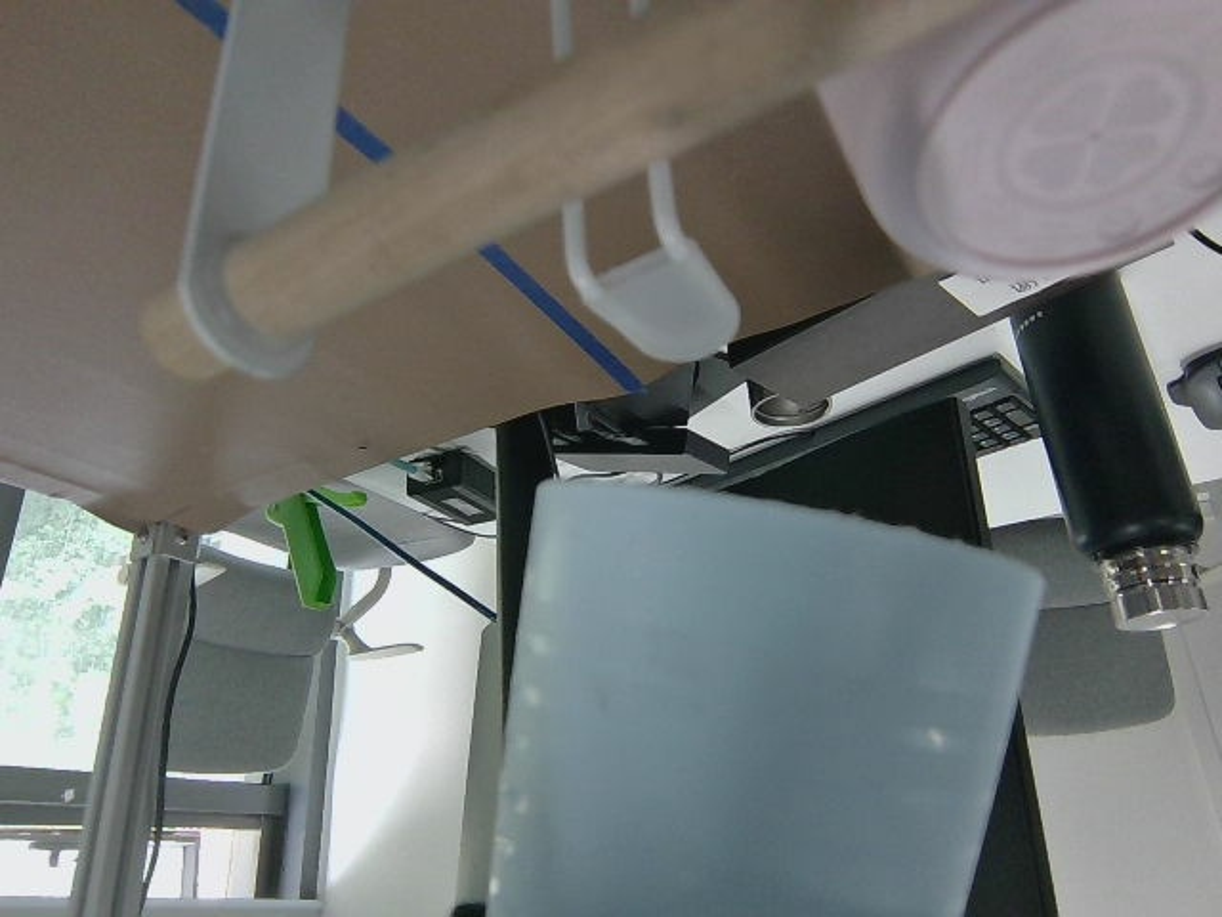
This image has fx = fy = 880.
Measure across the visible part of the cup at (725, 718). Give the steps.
Real size: about 6.6 cm
Edges: (513, 693), (1004, 751)
Apparent size = sqrt((1004 - 513)^2 + (751 - 693)^2) = 494 px
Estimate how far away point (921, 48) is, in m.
0.104
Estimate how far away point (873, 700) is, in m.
0.105
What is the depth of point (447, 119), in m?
0.308
